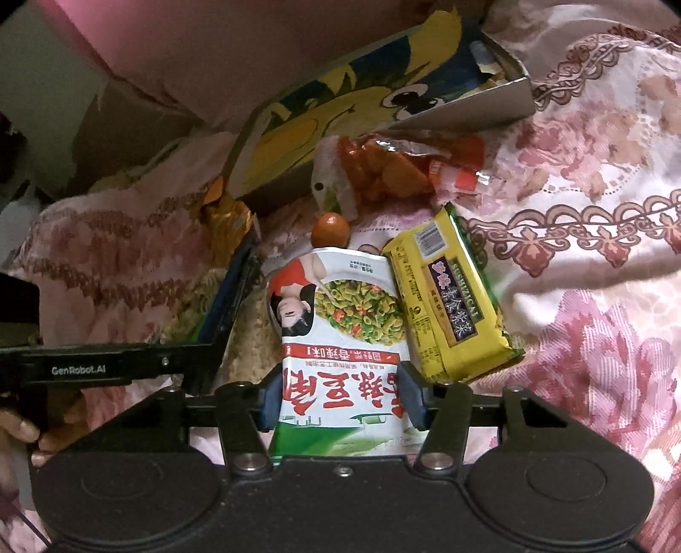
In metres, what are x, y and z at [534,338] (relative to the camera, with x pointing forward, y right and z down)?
(0.137, 0.094, 0.022)

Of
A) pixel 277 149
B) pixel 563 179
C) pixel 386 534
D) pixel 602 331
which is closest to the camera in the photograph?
pixel 386 534

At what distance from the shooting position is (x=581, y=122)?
0.179m

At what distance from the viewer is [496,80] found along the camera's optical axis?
0.226 meters

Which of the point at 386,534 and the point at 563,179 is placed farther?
the point at 563,179

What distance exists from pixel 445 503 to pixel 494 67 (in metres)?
0.339

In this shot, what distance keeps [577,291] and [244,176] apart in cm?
40.6

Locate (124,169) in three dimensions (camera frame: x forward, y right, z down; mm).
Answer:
(910, -819, -463)

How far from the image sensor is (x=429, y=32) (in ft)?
1.006

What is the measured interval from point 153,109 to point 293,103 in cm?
39.1

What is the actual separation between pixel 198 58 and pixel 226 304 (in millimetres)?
625

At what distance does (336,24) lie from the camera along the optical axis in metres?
0.456

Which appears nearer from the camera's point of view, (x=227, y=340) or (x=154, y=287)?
(x=227, y=340)

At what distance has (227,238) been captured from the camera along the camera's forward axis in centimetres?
28.8

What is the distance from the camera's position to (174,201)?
0.490 m

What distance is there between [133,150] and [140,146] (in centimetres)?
4.3

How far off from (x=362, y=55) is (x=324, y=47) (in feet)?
0.712

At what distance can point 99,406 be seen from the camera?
0.340 m

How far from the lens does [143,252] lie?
48.8cm

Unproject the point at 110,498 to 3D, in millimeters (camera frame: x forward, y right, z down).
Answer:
(35, -41, 36)

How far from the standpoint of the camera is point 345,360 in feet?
0.450

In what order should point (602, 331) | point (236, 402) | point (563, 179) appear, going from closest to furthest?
point (236, 402) < point (602, 331) < point (563, 179)

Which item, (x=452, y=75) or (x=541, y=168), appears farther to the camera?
(x=452, y=75)
